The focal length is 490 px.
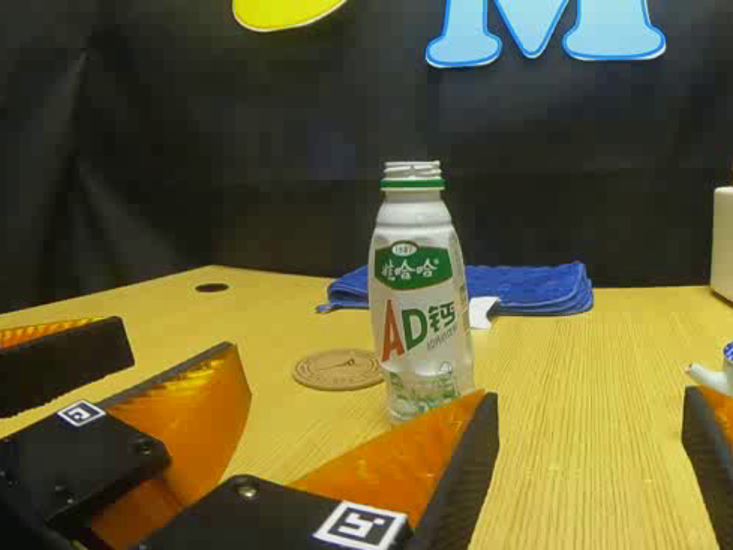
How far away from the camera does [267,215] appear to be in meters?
0.675

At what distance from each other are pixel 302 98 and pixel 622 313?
1.670 ft

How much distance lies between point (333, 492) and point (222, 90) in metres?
0.686

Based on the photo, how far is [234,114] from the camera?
2.132 feet

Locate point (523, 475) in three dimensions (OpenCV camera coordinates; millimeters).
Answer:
(80, 142, 260)

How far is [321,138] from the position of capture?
60.9 cm

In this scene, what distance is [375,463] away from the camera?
0.111 meters

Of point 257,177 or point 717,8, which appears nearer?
point 717,8

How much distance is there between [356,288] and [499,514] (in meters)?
0.380

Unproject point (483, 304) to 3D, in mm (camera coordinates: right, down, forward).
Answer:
(129, 39, 525)

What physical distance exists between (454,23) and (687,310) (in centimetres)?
48.5

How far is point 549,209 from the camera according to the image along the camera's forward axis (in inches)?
20.52

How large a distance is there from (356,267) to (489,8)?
41.3 centimetres

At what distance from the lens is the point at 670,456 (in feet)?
0.786

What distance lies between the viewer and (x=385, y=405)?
35.3 centimetres

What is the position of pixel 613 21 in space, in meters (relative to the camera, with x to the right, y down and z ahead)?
(0.266, -0.337, 0.427)

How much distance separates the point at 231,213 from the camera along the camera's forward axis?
697 millimetres

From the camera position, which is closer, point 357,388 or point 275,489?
point 275,489

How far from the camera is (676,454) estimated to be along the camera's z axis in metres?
0.239

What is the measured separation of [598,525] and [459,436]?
158 millimetres

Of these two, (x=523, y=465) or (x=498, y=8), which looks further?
(x=498, y=8)

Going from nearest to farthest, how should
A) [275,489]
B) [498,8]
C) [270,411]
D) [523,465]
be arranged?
[275,489] → [523,465] → [270,411] → [498,8]

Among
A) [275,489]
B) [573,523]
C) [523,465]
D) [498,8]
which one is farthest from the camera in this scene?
[498,8]
